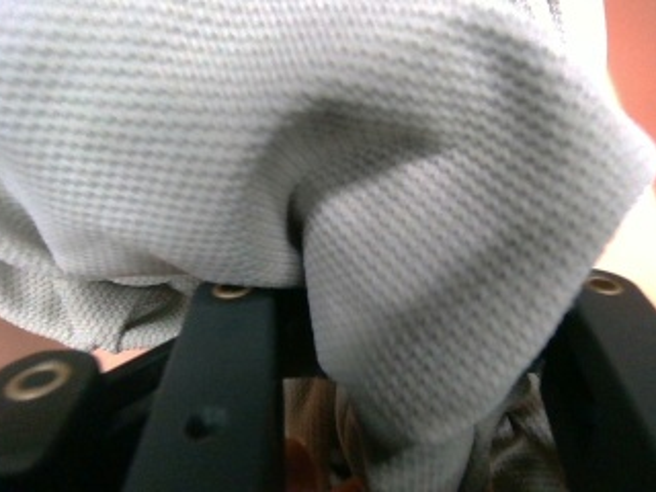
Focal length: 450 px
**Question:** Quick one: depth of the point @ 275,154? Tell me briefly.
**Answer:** About 63 mm from the camera.

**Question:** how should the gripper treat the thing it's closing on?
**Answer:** Pinch gently, lift slowly, avoid snagging.

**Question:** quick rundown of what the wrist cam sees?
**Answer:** Light grey textured fabric fills most of the view and bunches down between the black gripper fingers. Some darker brownish material shows below it, and there are patches of reddish-orange background at the edges.

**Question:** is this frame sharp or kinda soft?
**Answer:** It's a bit soft overall, and the dark parts near the bottom are blurry.

